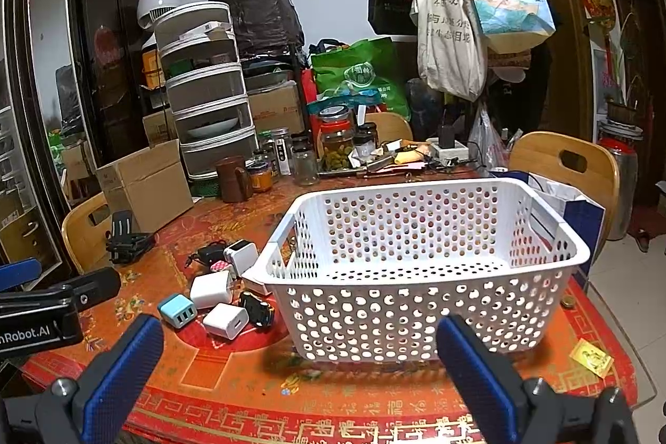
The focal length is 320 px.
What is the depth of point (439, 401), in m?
0.256
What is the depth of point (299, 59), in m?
1.336
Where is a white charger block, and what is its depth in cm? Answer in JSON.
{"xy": [225, 319], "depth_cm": 38.6}
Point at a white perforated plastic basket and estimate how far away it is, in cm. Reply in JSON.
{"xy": [380, 263], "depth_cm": 46.2}
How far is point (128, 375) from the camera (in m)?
0.084
